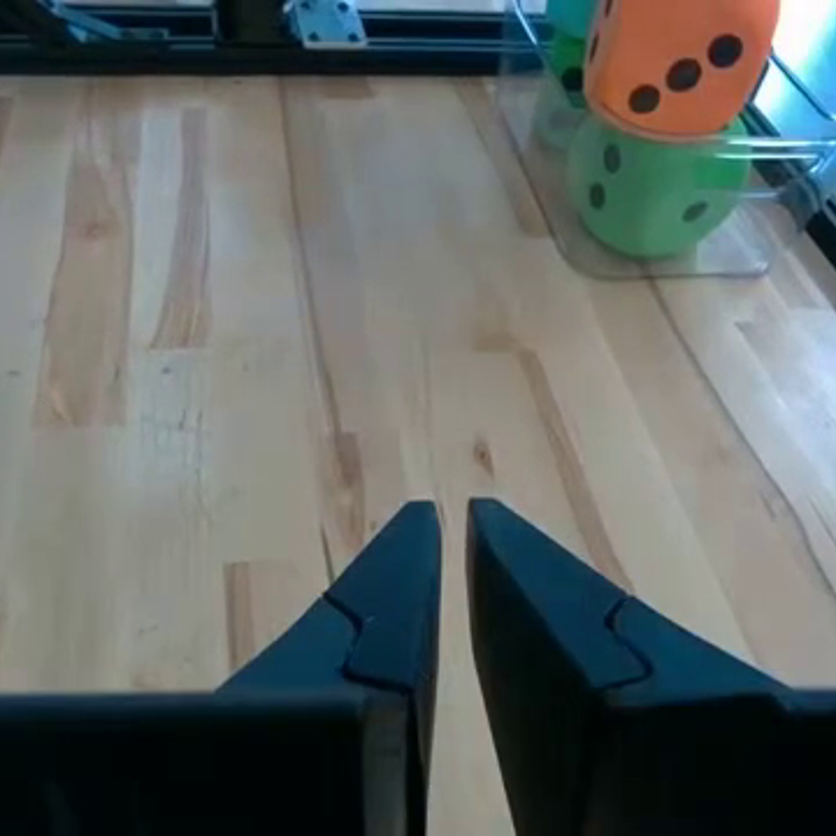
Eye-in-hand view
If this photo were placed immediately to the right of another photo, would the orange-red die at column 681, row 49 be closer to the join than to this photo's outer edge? no
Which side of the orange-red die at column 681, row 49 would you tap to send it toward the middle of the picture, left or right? right
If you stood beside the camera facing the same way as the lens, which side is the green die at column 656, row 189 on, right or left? right
